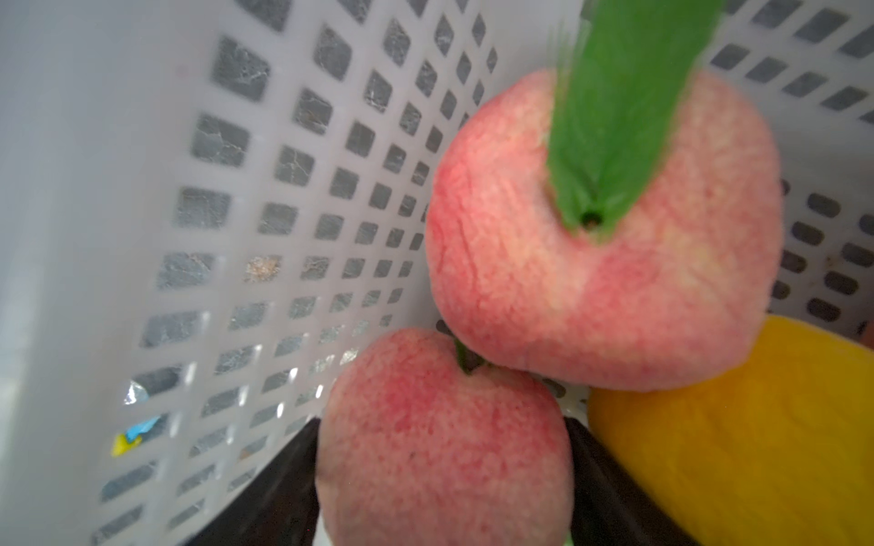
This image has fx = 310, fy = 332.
Looking at this wrist-camera photo, should the end effector go up or down to be pointed right at the white basket at x=150, y=129? -> Up.
The white basket at x=150, y=129: left or right of the hand? -> Left.
Estimate the camera's range to the white basket at x=150, y=129. I need it in cm. -> 3.8 centimeters.
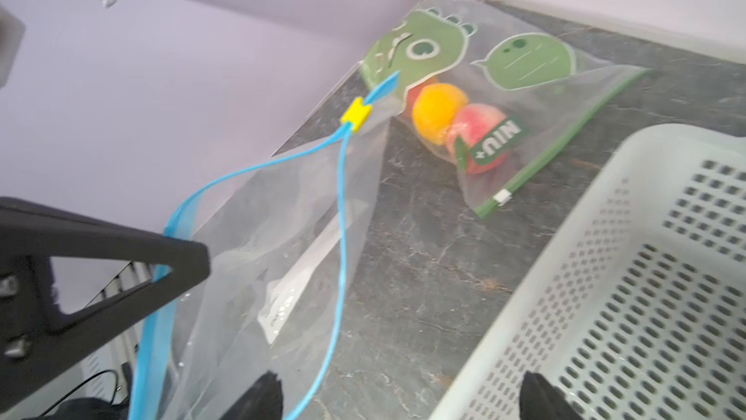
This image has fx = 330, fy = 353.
The white basket at x=697, y=272: left or right of the hand? -> Right.
Estimate the camera's range to the white basket at x=697, y=272. I need it in cm. -> 29.2 centimeters.
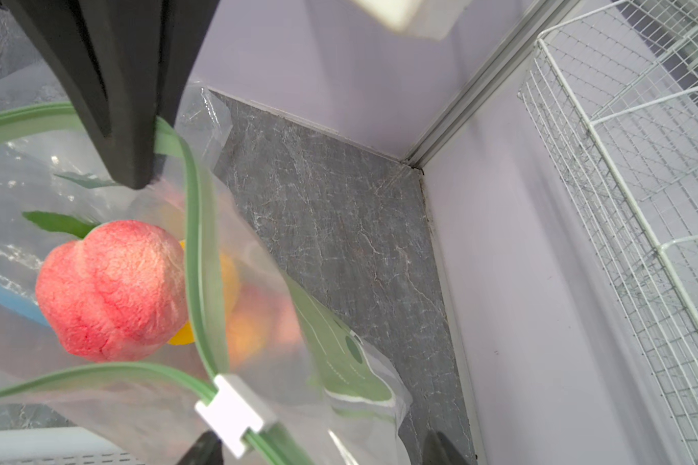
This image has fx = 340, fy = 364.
The peach at x=110, y=278: left or right of the hand? -> Left.
Estimate the camera's range to the peach at x=110, y=278. I need it in cm. -> 10.4 centimeters.
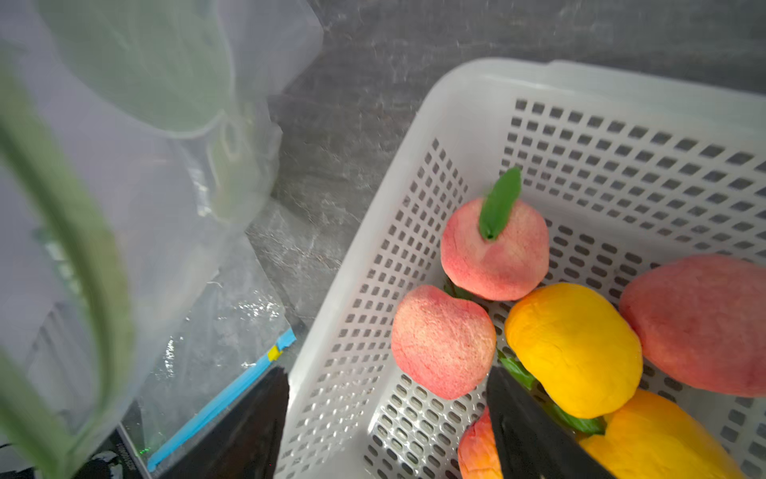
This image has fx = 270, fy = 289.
The white slotted basket at x=639, y=155: left or right of the hand? -> Right.
Estimate the camera's range to the white slotted basket at x=639, y=155. I need it in cm. -> 15.9 centimeters.
